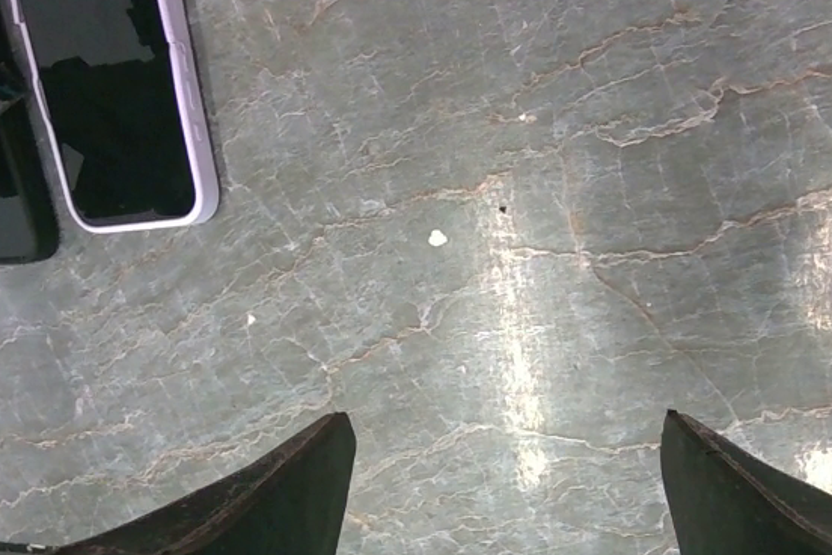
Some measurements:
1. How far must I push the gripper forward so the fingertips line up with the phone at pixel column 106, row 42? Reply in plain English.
That'd be 7.0 inches.
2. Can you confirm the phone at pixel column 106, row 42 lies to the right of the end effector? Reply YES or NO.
NO
